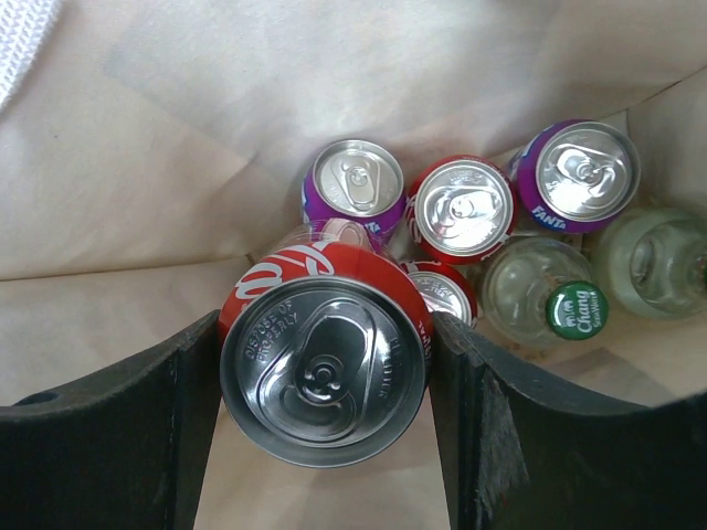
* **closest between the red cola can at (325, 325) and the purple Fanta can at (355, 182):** The red cola can
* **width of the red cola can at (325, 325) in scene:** 6.1 cm
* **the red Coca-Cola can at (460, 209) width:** 6.1 cm
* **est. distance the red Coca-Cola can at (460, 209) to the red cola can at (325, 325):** 15.6 cm
